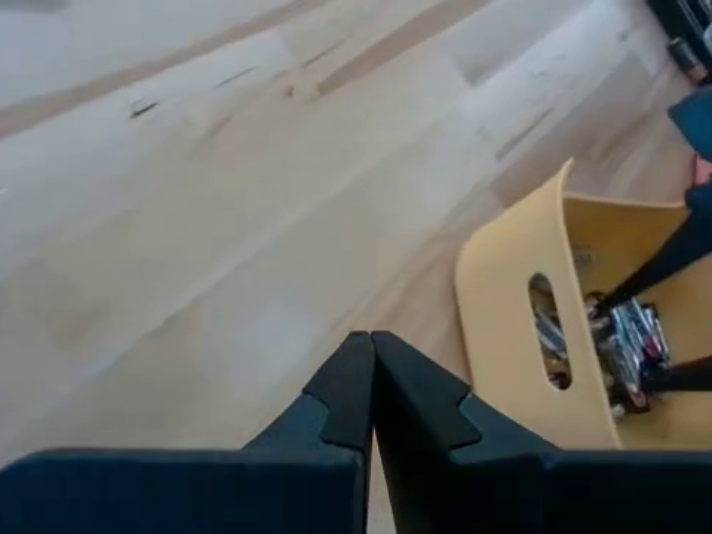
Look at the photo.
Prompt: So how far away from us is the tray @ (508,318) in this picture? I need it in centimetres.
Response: Around 23.0 cm.

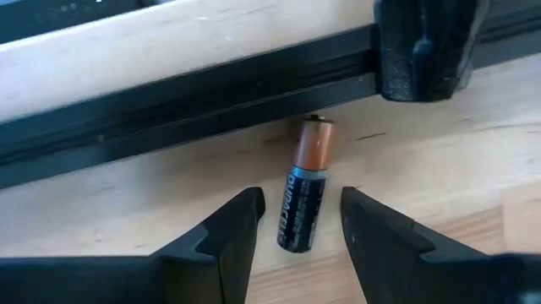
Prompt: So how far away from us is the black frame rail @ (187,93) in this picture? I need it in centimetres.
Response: Around 8.4 cm.

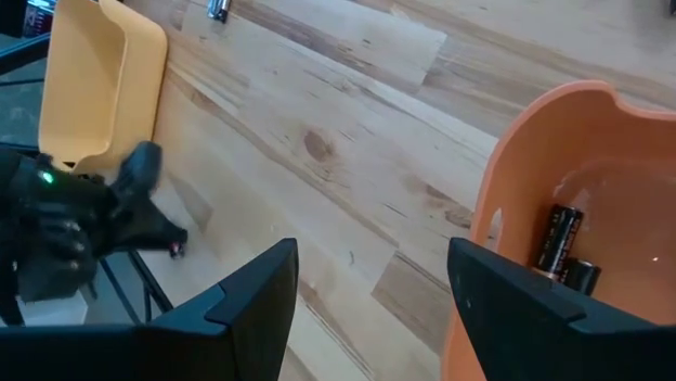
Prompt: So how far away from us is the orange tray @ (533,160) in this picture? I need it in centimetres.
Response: Around 14.9 cm.

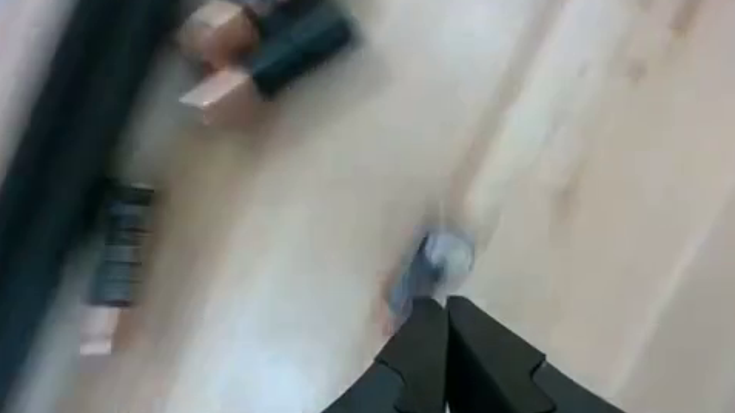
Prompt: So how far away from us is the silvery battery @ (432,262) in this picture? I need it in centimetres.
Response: Around 16.0 cm.

